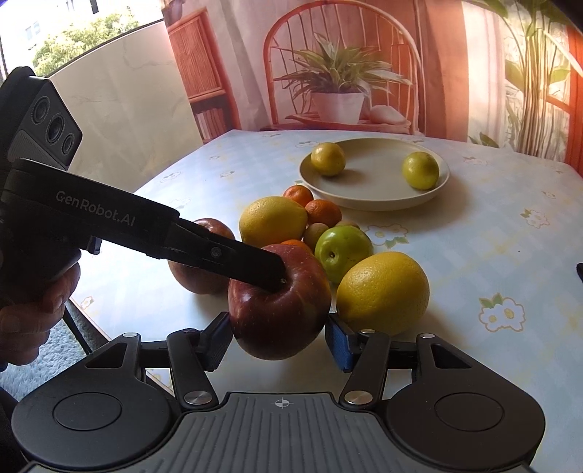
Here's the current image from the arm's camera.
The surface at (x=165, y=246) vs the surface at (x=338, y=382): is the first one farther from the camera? No.
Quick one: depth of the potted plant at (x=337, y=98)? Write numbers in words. Five hundred eighty-two millimetres.
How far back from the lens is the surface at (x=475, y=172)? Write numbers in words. Three hundred ten millimetres.
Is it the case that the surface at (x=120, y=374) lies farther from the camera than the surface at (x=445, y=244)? No.
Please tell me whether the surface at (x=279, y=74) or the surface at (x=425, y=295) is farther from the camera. The surface at (x=279, y=74).
